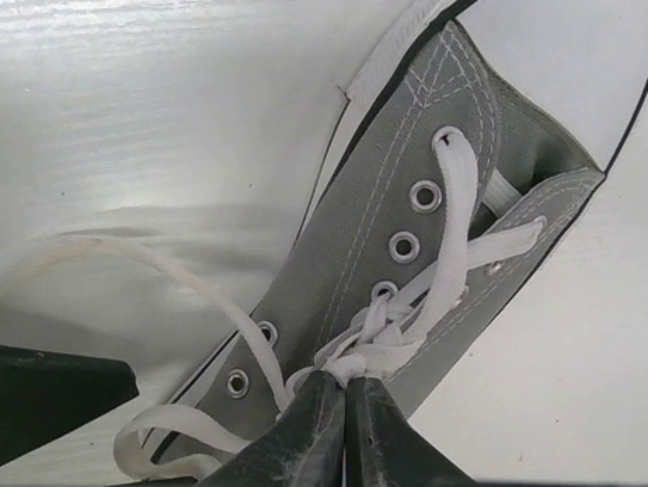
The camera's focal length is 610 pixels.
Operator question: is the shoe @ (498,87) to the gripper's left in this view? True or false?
false
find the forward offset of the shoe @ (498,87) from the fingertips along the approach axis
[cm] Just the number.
8
